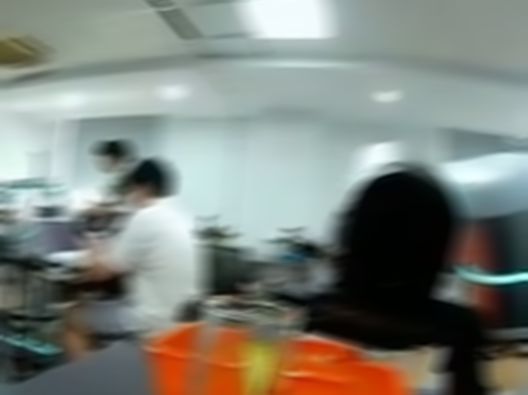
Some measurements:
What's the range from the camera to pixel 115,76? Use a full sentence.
Relative to the camera, pixel 115,76 sits at a depth of 417 cm.
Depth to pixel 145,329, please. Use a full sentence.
From where the picture was taken, pixel 145,329 is about 181 cm away.
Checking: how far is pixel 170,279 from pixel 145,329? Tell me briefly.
The distance separating pixel 170,279 and pixel 145,329 is roughly 25 cm.
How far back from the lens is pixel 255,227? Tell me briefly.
The camera is separated from pixel 255,227 by 531 cm.
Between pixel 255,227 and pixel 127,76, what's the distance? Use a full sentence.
A straight line from pixel 255,227 to pixel 127,76 would be 235 cm long.
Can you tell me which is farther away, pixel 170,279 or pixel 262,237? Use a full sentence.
In terms of distance to the camera, between pixel 170,279 and pixel 262,237 the larger belongs to pixel 262,237.
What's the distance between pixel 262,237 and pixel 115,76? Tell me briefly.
Pixel 262,237 and pixel 115,76 sit about 255 cm from each other.
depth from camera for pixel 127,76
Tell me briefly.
The camera is separated from pixel 127,76 by 417 cm.
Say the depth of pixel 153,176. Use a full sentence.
From where the picture was taken, pixel 153,176 is about 198 cm away.
